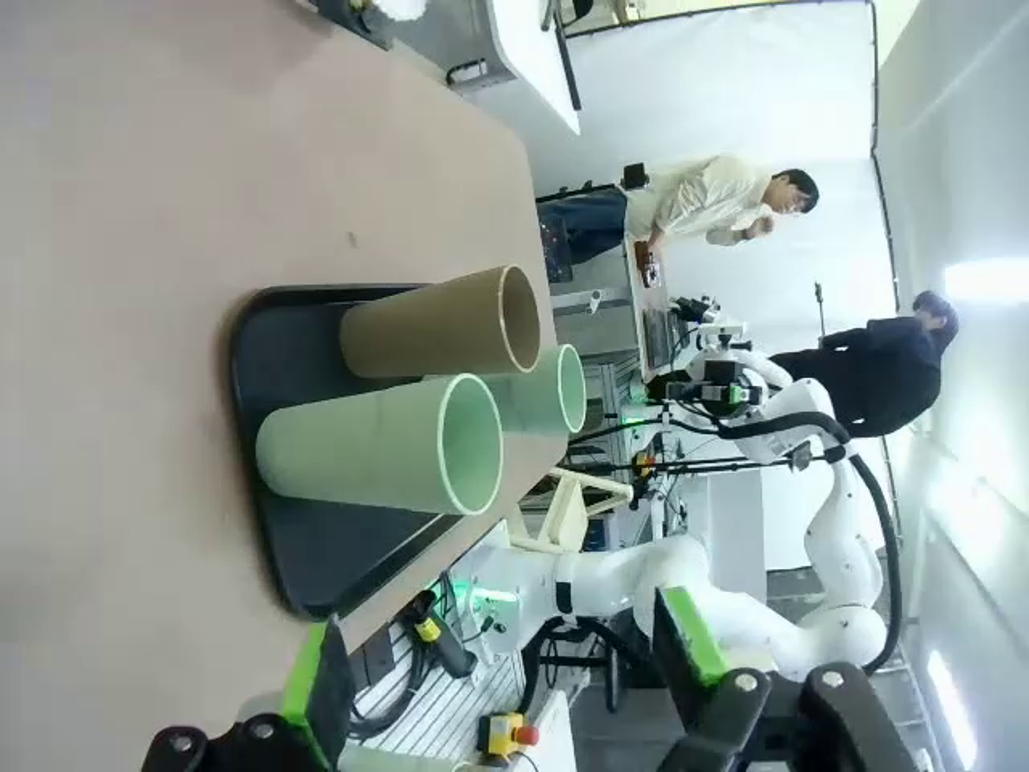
For the mint cup seen at column 415, row 446, the width is 6.7 cm.
The camera's distance to the tray seen at column 330, row 550 comes out to 44.6 cm.
The actual length of the mint cup seen at column 415, row 446 is close to 16.6 cm.
